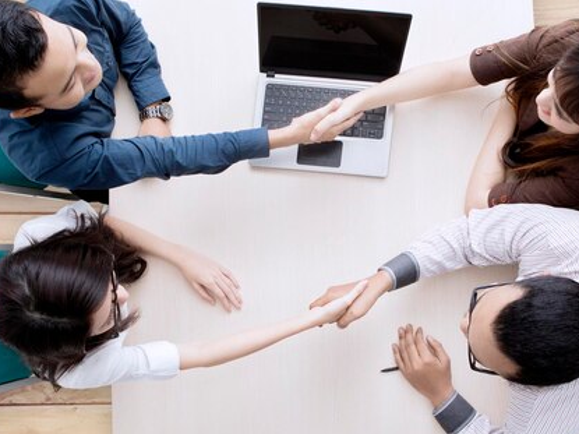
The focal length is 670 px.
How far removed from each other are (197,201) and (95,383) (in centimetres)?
40

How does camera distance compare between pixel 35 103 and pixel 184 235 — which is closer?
pixel 35 103

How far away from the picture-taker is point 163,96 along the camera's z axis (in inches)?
53.8

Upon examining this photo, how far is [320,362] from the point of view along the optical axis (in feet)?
4.39

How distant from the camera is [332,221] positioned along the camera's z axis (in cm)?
136

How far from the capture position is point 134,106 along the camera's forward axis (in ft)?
4.60

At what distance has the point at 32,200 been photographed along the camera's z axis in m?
1.99

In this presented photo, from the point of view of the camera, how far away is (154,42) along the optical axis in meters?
1.42

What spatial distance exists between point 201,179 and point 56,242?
0.30 m

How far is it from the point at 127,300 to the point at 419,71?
2.44 ft

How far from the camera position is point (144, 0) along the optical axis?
1423mm

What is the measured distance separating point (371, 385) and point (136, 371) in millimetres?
454

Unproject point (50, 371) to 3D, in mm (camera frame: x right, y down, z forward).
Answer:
(-432, 282, 1250)

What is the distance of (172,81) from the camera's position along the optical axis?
1.41 meters

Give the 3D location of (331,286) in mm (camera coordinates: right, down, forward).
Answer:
(84, 140, 1345)

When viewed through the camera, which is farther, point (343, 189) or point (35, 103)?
point (343, 189)

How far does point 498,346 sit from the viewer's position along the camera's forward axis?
112 cm

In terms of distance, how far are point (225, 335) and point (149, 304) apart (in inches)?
6.4

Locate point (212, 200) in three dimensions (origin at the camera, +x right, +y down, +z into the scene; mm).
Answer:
(-155, -34, 1382)

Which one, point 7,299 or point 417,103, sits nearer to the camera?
point 7,299

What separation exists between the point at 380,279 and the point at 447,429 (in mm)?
322
